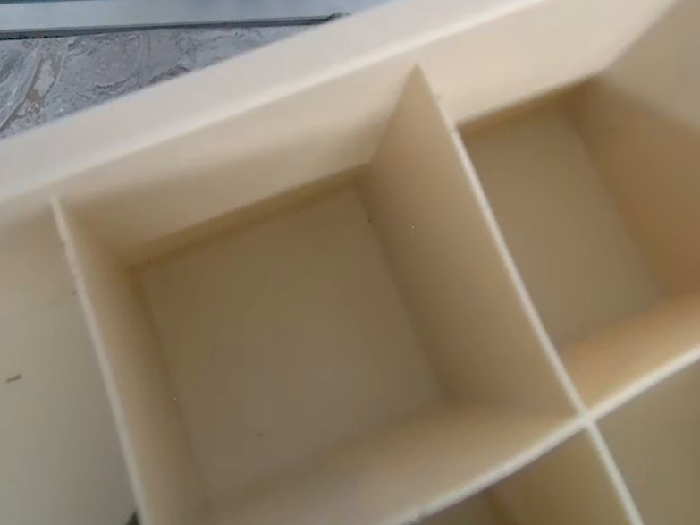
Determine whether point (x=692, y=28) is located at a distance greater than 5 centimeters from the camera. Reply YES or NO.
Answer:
YES
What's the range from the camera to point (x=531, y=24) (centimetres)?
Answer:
9.1 centimeters
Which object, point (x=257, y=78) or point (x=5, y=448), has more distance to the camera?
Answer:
point (x=5, y=448)
